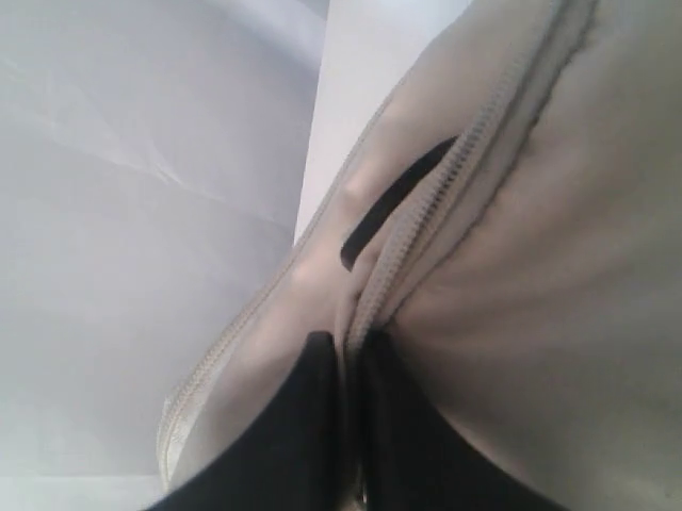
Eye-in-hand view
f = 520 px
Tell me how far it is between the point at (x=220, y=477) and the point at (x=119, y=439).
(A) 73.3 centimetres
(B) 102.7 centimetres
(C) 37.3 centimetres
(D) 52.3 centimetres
(C) 37.3 centimetres

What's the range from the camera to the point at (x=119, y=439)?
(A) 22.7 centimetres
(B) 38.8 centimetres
(B) 38.8 centimetres

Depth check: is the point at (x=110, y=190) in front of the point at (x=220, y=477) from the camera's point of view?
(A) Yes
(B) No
(B) No

